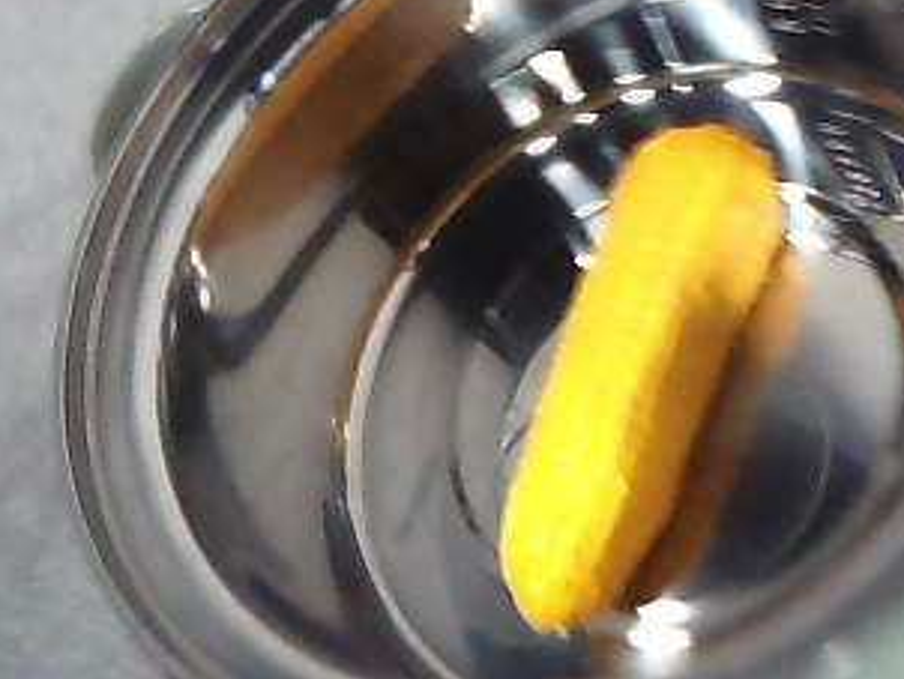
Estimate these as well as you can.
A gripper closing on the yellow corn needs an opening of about four centimetres.
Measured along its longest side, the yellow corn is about thirteen centimetres.
